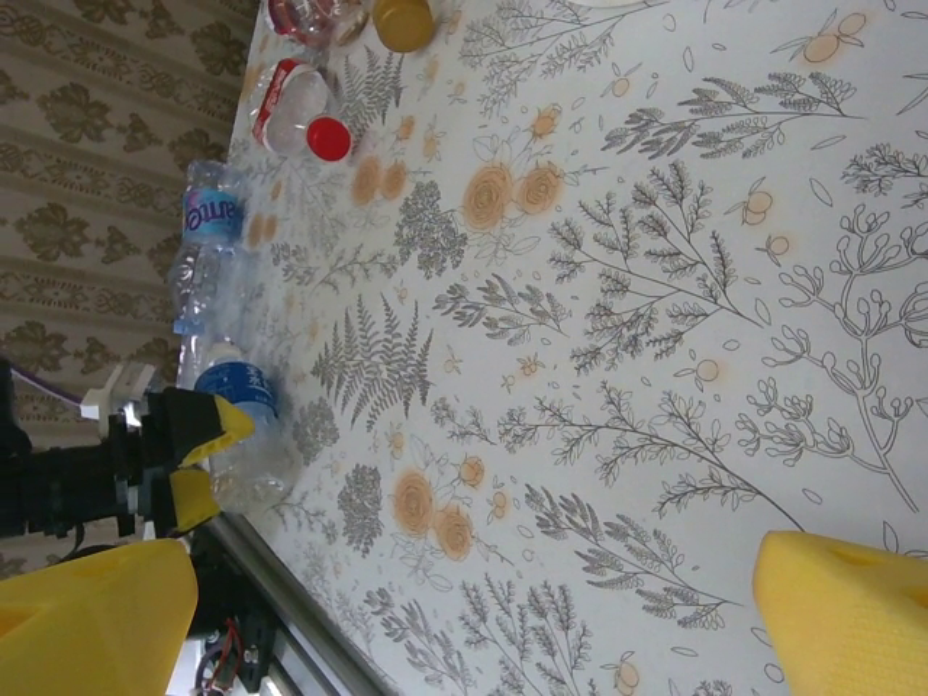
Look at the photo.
Tell me the sideways distance I'd have to cover to line up with the red cap at pixel (x=326, y=134). Roughly is fine.
Left by 108 millimetres
How far should the end effector advance along its axis to be level with the red cap at pixel (x=326, y=134)? Roughly is fine.
~400 millimetres
Homework: given the wrist camera view, must the robot's hand move up or down to point directly at the red cap at pixel (x=326, y=134)?
Up
